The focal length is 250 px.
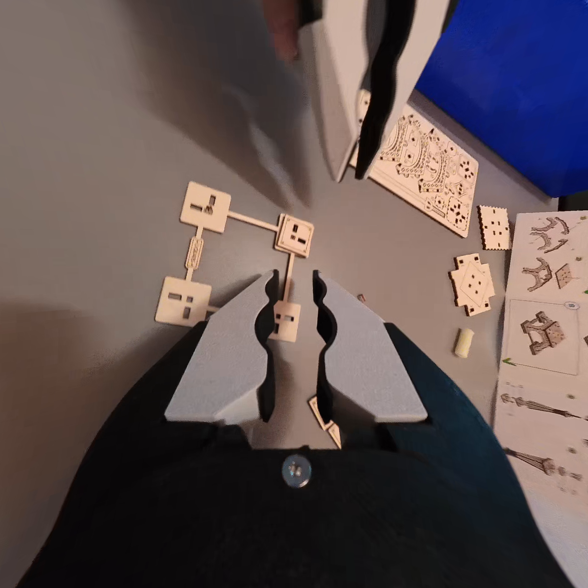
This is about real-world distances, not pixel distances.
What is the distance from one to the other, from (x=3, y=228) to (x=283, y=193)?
148mm

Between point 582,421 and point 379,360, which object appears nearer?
point 379,360

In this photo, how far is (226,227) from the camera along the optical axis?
0.161 meters

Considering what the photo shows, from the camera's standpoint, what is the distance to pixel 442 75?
22.4cm

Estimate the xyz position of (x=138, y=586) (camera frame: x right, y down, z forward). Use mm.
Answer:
(-23, 43, 37)

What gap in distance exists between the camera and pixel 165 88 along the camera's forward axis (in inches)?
6.09

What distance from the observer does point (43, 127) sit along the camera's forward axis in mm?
130

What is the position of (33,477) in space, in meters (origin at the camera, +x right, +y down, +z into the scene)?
(-0.118, 0.084, 0.116)

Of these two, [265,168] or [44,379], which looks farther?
[265,168]

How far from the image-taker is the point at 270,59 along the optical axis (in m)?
0.184

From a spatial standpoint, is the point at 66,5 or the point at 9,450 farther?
the point at 66,5

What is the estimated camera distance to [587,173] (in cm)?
27.2

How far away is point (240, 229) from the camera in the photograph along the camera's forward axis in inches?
6.46

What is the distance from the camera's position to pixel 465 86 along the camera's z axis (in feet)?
0.743

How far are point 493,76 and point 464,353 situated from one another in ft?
0.778

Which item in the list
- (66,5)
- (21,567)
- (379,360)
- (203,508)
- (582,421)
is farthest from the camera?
(582,421)

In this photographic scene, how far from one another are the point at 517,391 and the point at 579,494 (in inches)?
2.99

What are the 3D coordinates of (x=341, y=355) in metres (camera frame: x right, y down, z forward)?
(0.015, 0.020, 0.080)

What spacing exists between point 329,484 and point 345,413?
0.076 ft

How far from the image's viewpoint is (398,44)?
11.0 cm

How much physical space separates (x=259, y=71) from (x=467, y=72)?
0.591 ft

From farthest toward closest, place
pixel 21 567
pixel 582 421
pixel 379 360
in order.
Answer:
pixel 582 421 > pixel 21 567 > pixel 379 360

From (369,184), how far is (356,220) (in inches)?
1.42
